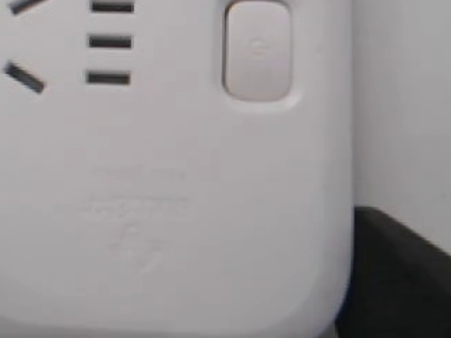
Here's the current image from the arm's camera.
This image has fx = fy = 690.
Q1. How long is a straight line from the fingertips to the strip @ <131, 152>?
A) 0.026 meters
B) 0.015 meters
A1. A)

